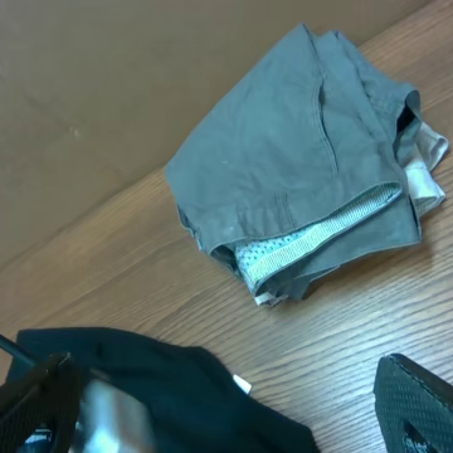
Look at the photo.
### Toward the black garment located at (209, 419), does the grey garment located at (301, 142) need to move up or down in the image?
down

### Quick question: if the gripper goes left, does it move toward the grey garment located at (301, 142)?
no

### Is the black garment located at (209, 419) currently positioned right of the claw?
no

